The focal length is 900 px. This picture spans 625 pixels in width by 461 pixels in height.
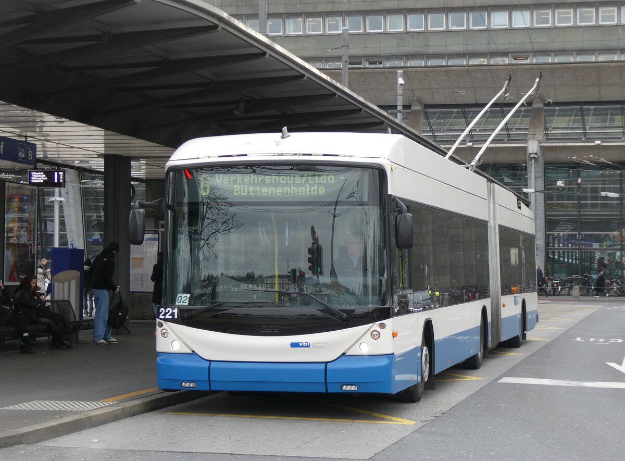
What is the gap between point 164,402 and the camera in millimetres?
9727

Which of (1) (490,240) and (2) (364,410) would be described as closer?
(2) (364,410)

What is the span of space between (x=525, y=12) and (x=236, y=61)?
37.6m

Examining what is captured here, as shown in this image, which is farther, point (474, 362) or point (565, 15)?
point (565, 15)

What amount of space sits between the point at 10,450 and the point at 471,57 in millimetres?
43174

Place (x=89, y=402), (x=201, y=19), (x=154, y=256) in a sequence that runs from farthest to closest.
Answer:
(x=154, y=256) → (x=201, y=19) → (x=89, y=402)

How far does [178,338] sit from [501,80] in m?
37.4

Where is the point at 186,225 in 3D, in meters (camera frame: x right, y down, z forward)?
(-1.28, -0.05, 9.10)

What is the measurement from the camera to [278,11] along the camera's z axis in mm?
49469

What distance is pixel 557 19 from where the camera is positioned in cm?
4669

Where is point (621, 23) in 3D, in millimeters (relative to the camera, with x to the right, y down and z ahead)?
(15780, -10600, 45906)

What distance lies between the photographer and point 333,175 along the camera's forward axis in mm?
8977

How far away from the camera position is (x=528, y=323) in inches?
761

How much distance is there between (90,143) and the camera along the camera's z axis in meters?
18.2

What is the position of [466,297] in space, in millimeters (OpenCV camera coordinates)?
(2228, 969, 12953)

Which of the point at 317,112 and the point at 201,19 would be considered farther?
the point at 317,112

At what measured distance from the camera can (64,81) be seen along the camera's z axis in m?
14.2

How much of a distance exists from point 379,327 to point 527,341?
1285 centimetres

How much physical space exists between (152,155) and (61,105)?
4.97 meters

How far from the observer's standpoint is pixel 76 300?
17469 millimetres

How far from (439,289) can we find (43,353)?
22.2ft

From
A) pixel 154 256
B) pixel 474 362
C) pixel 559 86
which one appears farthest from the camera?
pixel 559 86

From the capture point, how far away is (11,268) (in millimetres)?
19938
